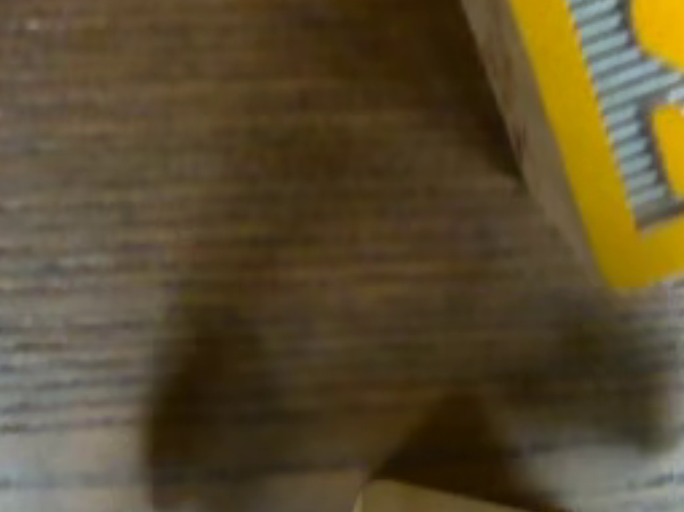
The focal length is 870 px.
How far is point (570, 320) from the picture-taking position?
0.328 feet

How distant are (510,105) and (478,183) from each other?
0.57 inches

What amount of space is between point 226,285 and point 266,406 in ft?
0.051

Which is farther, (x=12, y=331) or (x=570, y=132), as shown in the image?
(x=12, y=331)

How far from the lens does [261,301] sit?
0.328 feet

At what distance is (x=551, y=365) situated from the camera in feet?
0.334

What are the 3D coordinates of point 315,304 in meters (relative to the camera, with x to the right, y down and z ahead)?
(-0.003, 0.005, 0.100)

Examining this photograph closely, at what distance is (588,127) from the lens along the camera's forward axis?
62mm

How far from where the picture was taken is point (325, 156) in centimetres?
9.4

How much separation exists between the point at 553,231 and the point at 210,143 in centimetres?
3.9

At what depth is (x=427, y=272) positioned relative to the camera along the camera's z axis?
9.8 centimetres

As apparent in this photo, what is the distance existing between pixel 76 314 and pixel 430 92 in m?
0.047

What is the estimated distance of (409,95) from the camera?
0.303ft

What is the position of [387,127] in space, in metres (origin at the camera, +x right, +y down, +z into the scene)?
(0.005, -0.014, 0.093)

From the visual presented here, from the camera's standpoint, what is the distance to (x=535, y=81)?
0.062 meters

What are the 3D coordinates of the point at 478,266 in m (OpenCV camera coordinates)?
(0.016, 0.001, 0.098)

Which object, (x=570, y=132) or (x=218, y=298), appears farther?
(x=218, y=298)

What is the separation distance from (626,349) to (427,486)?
30 millimetres

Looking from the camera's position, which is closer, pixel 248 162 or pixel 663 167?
pixel 663 167

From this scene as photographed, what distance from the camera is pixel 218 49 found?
91 mm

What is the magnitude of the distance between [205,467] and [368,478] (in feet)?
0.065
